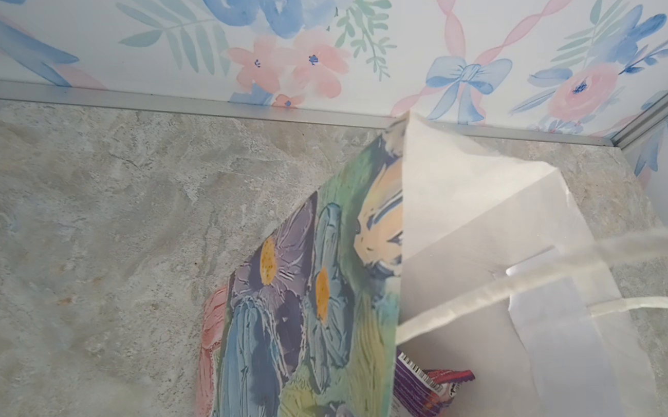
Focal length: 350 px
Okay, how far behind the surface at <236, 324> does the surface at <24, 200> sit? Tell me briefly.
Around 14.6cm deeper.

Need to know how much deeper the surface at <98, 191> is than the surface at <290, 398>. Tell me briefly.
The gap is 24.2cm.

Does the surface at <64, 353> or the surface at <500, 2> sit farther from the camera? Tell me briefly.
That would be the surface at <500, 2>.

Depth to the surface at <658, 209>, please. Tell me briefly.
I'd say 67.6cm.

